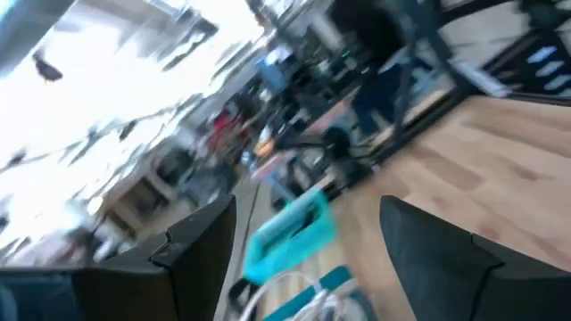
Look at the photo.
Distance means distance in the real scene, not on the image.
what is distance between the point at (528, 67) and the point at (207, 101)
4.60 m

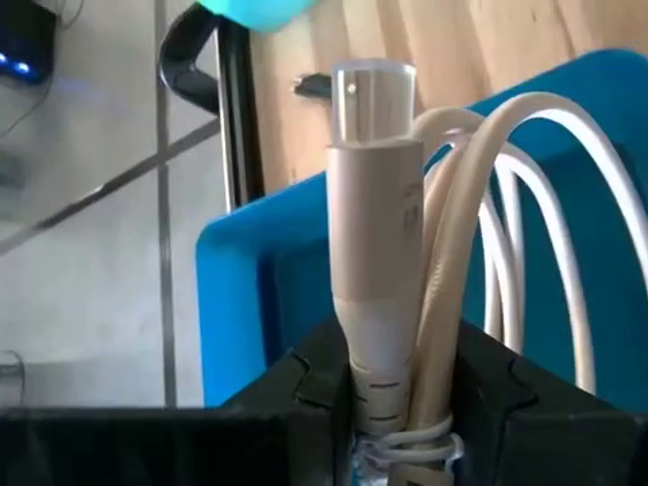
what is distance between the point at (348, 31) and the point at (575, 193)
0.21 m

